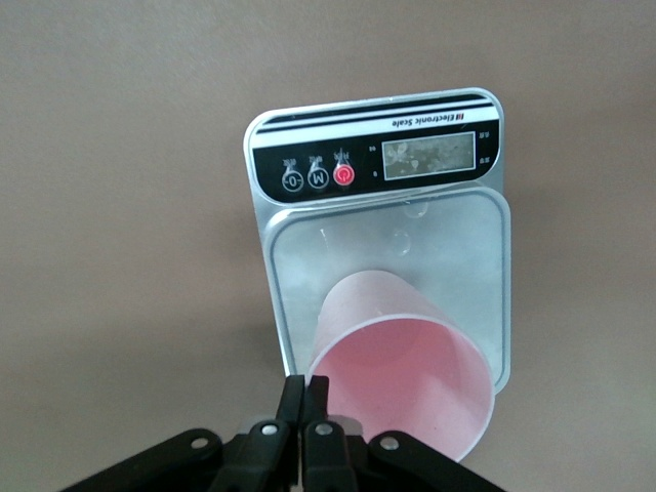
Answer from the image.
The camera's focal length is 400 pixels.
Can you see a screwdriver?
nope
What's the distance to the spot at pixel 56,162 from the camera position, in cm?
It's 22.9 centimetres away.
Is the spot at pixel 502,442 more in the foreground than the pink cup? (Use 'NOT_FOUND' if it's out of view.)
nope
